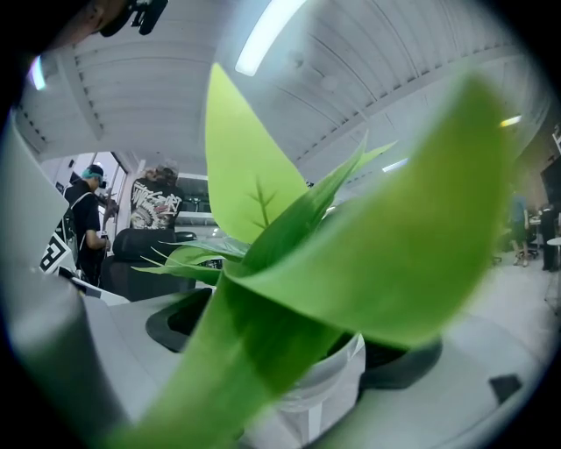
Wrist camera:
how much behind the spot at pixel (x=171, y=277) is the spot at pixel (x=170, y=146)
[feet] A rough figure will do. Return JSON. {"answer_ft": 4}
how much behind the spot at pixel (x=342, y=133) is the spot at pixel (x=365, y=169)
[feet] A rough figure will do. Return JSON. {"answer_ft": 4}
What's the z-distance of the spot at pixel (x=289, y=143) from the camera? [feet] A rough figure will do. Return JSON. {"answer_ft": 8}
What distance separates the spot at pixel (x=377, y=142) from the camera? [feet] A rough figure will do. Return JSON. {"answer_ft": 7}
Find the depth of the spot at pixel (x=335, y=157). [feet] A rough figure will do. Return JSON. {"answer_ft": 9}
